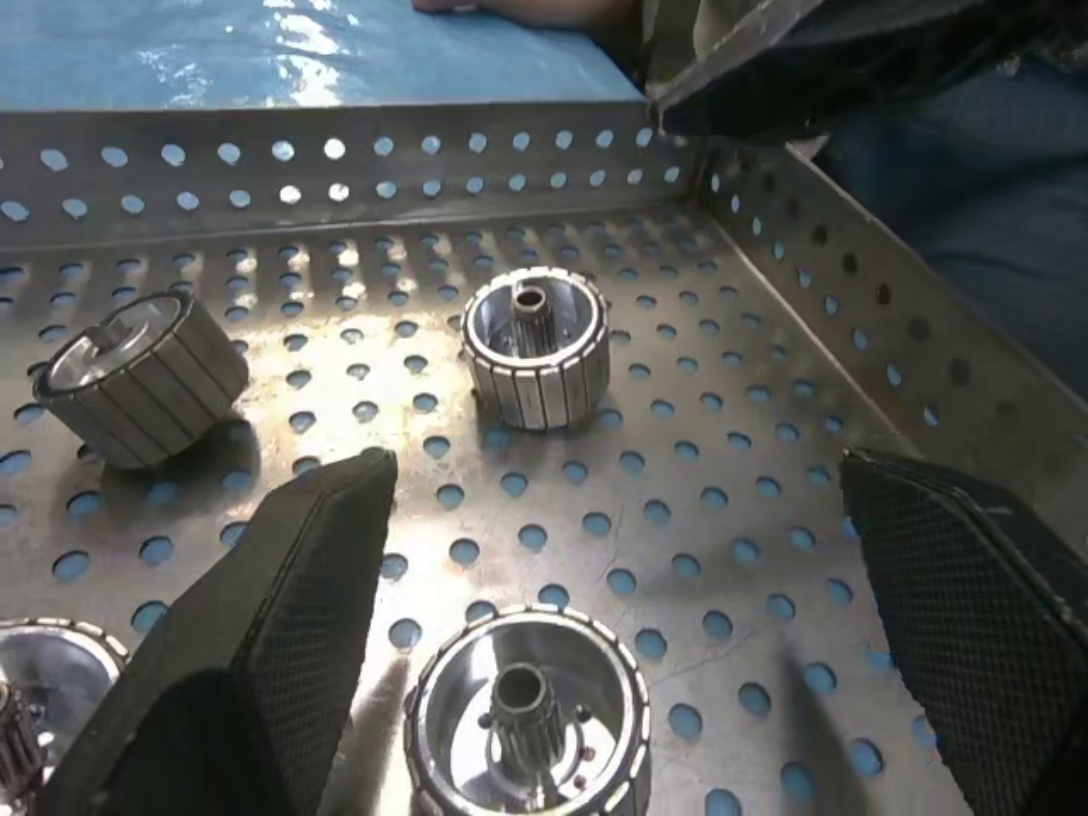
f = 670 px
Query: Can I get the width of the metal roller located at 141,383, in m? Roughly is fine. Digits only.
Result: 0.04
